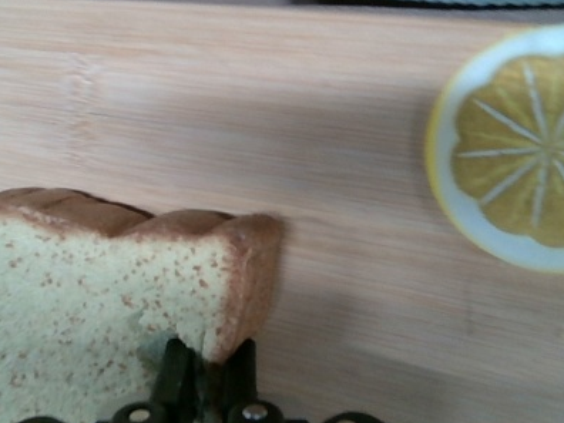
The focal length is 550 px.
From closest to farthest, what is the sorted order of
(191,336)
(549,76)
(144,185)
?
(549,76), (191,336), (144,185)

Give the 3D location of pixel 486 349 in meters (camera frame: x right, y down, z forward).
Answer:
(0.054, 0.036, 0.153)

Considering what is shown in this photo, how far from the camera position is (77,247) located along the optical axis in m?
0.16

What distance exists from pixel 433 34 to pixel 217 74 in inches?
2.35

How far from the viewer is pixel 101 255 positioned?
155mm

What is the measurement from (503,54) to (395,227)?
51mm

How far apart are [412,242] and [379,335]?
1.15 inches

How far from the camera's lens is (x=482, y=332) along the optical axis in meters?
0.15

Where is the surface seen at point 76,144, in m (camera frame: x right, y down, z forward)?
(-0.067, -0.022, 0.175)

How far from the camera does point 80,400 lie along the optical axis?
6.73 inches

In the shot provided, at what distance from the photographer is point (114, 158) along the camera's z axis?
17.2cm

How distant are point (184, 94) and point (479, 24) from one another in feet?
0.27

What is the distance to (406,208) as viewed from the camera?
14.9cm

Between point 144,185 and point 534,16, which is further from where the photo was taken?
point 144,185

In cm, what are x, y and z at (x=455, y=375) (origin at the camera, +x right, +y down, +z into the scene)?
(4.7, 4.4, 15.7)

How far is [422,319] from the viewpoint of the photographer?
15.6 centimetres

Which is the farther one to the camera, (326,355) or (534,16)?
(326,355)

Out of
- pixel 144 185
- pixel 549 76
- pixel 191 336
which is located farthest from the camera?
pixel 144 185

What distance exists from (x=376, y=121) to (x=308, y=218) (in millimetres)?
33

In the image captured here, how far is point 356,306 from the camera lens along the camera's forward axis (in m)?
0.16

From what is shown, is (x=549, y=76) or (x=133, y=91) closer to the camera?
(x=549, y=76)

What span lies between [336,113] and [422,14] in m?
0.03

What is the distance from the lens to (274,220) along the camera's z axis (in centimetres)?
16.0
